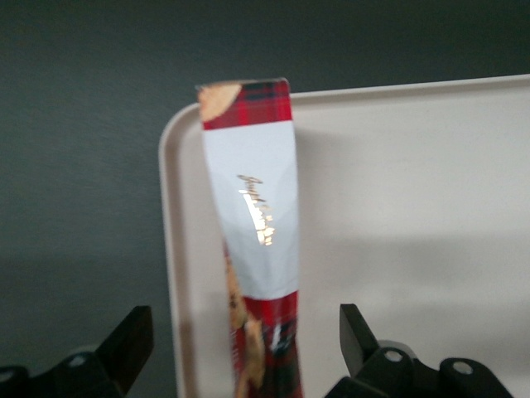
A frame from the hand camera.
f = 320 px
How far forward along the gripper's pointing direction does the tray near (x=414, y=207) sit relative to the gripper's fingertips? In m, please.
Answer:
0.061 metres
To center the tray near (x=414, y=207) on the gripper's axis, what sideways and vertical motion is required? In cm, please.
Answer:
Right by 11.3 centimetres / up by 4.0 centimetres
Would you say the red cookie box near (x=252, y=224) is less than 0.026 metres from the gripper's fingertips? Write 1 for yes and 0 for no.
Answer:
0
